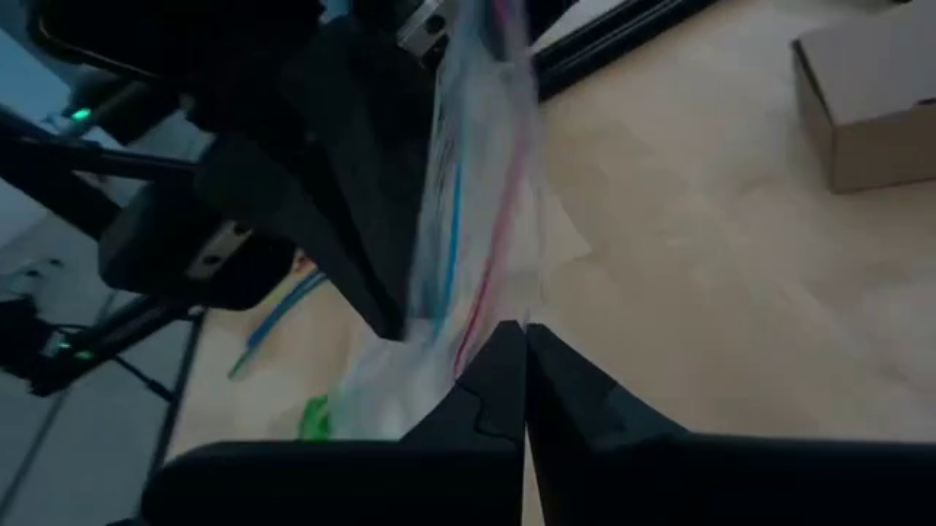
[request] Is the tool tip left of the cardboard box at column 866, row 59? Answer yes or no.
[reply] Yes.
[request] How far must you still advance to be level with the cardboard box at column 866, row 59 (cm)?
[reply] Approx. 21 cm.
